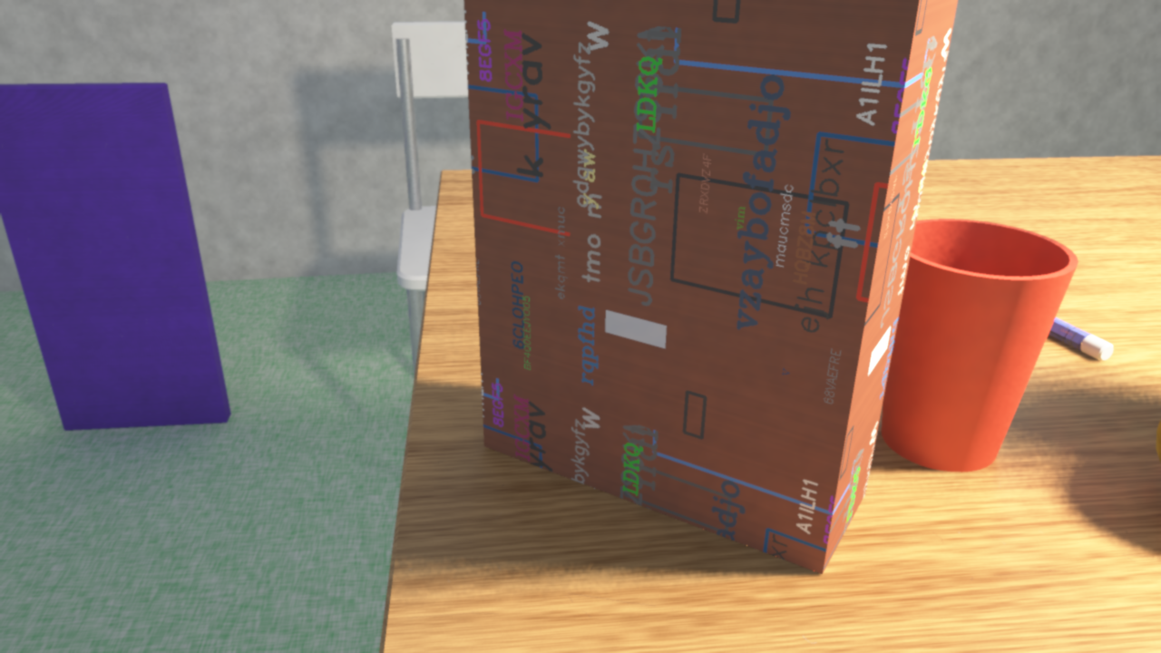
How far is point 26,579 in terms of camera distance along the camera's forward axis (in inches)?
59.39

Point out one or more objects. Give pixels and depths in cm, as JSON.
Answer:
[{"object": "cup", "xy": [969, 338], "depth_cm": 35.0}]

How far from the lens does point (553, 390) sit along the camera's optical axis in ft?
1.188

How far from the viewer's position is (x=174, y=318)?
184.4cm

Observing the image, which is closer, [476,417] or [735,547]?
[735,547]

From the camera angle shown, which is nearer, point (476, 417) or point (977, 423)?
point (977, 423)

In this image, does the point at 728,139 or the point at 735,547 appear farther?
the point at 735,547

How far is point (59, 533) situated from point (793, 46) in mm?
1774

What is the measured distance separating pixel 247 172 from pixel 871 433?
2.550 metres

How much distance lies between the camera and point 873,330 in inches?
11.61

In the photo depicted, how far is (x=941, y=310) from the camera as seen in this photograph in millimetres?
351

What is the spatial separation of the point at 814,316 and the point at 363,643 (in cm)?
128.4

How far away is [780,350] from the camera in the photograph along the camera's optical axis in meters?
0.298

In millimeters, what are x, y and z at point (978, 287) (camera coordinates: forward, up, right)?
(338, 15, 155)

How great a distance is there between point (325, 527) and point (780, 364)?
4.917 ft

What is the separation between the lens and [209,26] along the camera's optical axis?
2399mm

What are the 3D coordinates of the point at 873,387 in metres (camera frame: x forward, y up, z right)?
(0.321, -0.023, 0.108)

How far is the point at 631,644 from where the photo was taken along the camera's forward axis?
0.961ft
